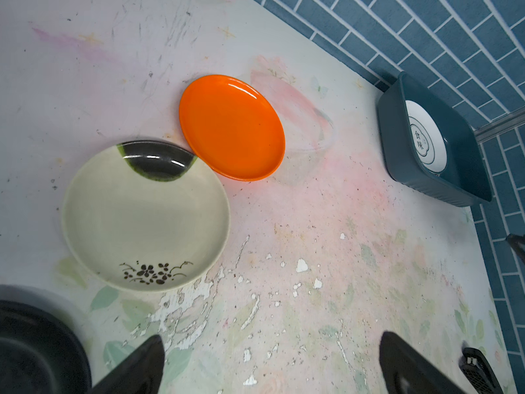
TCP correction for the orange plate located at (230, 122) = Left 2.1 inches and up 2.3 inches.
the black plate located at (24, 353) left-right relation to gripper = Left.
sideways offset of the white plate located at (145, 216) from fingertips = Left 5.2 inches.
